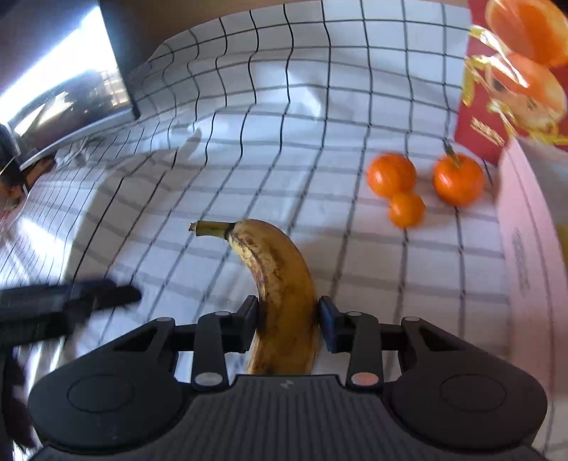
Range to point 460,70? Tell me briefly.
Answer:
Somewhere near 8.4 inches.
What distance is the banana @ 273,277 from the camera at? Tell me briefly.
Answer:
Somewhere near 4.8 inches.
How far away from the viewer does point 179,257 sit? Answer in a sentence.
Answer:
It's 9.1 inches away.
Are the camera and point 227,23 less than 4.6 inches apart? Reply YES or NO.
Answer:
NO.
